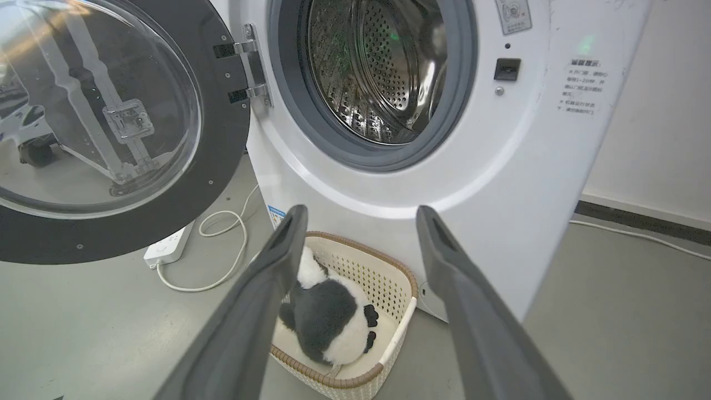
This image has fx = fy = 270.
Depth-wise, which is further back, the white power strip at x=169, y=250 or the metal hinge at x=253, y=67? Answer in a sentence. Between the white power strip at x=169, y=250 and the metal hinge at x=253, y=67, the object deeper in the scene is the white power strip.
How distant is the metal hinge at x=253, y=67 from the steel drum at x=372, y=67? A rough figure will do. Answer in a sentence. The distance of the steel drum at x=372, y=67 from the metal hinge at x=253, y=67 is about 374 mm.
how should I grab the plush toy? gently pinch its soft body, then lift straight up
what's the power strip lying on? the grey floor
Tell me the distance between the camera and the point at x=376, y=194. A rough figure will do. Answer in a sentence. The distance from the camera to the point at x=376, y=194 is 479 mm.
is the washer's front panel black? no, it's white
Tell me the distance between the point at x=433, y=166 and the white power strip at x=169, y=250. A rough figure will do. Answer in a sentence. The point at x=433, y=166 and the white power strip at x=169, y=250 sit about 791 mm from each other.
